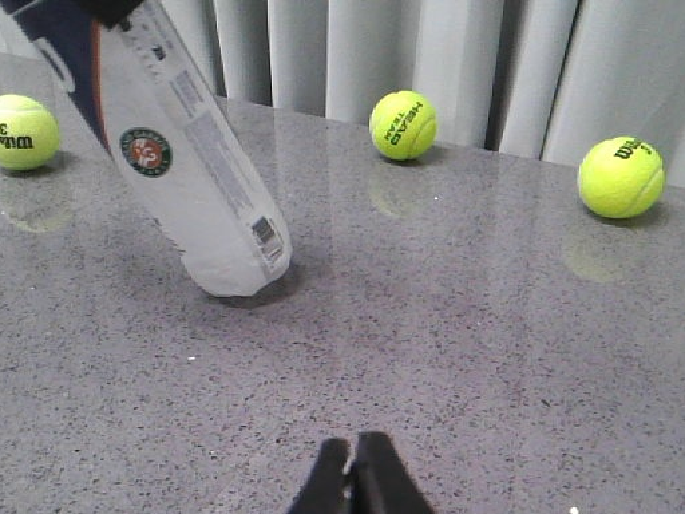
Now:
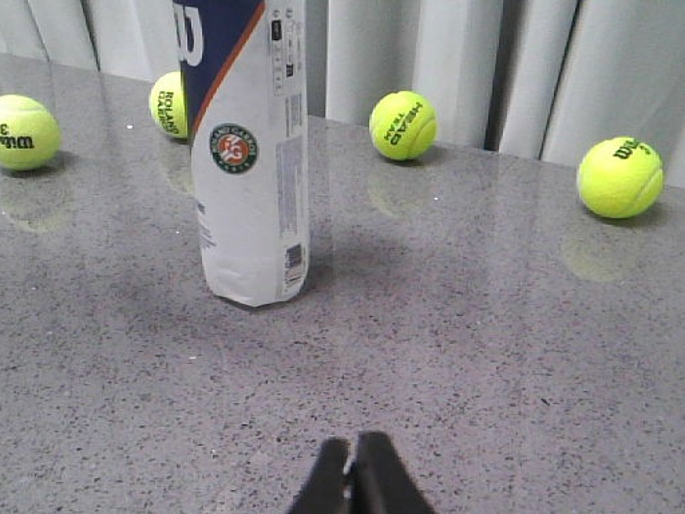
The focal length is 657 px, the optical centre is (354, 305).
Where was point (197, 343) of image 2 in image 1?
[196, 343]
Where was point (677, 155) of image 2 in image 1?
[678, 156]
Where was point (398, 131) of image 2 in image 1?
[398, 131]
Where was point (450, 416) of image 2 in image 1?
[450, 418]
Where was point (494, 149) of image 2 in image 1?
[494, 148]
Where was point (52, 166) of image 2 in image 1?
[52, 166]
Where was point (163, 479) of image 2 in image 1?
[162, 481]
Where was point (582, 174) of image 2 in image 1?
[583, 174]
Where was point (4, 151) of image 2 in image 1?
[4, 151]
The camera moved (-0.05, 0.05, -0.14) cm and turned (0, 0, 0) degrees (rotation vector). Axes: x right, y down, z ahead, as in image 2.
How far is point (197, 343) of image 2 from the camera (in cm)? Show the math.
Same point in image 1: (196, 343)
Lens distortion: small
Without the rotation = (196, 343) rotated by (0, 0, 0) degrees = (196, 343)
Parallax in x = 196 - 197 = -1 px, too small to triangulate
Depth ≈ 41.5 cm
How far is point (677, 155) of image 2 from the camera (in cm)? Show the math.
Same point in image 1: (678, 156)
Lens distortion: small
Without the rotation = (678, 156) rotated by (0, 0, 0) degrees = (678, 156)
Parallax in x = 678 - 677 = 1 px, too small to triangulate
Depth ≈ 64.6 cm
